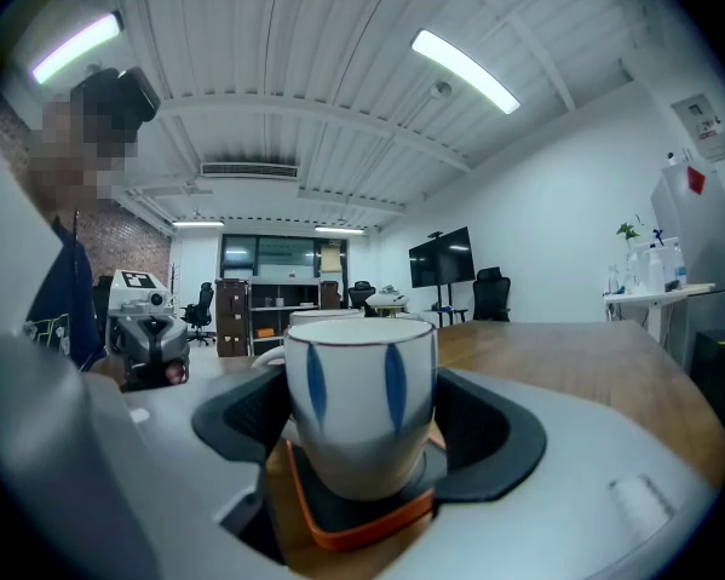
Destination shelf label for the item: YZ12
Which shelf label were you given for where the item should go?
Shelf label YZ12.
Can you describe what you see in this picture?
A gripper is holding a white cup with blue markings over a black and orange base on a wooden table, with a person on the left and an office-like room behind.
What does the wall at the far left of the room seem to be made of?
It seems to be made of brick.
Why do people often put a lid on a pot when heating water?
A lid keeps the heat in, so the water boils faster.
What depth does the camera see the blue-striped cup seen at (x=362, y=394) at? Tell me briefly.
About 0.2 feet from the camera.
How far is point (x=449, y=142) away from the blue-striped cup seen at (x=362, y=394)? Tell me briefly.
Estimated: 10.5 feet.
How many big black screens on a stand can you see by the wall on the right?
There is one big black screen on a stand.
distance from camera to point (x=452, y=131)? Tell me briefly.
5.9 feet or so.
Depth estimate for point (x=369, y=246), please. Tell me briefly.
It's about 17.0 feet away.
